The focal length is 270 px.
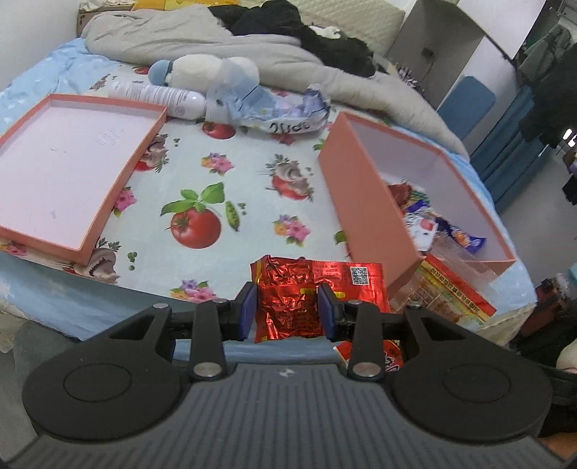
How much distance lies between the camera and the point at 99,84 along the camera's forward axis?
48.5 cm

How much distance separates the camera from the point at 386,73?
1.39 meters

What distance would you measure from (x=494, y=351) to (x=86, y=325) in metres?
0.35

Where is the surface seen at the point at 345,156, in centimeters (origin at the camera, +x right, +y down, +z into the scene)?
(9.9, -12.3, 45.4)

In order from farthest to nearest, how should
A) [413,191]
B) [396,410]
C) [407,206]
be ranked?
1. [413,191]
2. [407,206]
3. [396,410]

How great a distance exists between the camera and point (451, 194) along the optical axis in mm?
553

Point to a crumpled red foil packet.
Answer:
[317, 278]

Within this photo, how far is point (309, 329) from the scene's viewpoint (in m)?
0.15

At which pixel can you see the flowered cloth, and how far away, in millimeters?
(231,173), 445 millimeters

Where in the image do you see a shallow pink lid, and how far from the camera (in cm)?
[119,188], 32.2 cm

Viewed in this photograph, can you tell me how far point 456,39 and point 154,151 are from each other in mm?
2365

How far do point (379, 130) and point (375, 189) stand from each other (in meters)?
0.24

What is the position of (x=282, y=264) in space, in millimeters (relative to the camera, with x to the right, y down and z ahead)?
(-4, 23, 167)

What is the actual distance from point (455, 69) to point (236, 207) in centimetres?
217.4

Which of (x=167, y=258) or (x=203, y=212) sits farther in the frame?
(x=203, y=212)

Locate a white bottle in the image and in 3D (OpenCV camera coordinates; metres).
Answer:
(162, 96), at (-0.247, -0.258, 0.445)

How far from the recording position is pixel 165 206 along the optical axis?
1.154 feet

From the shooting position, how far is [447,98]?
1.67 m

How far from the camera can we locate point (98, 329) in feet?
0.77

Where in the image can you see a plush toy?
(202, 72)

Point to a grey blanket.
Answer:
(252, 47)

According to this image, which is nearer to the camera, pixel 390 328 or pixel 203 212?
pixel 390 328

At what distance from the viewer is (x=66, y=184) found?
30.3 cm
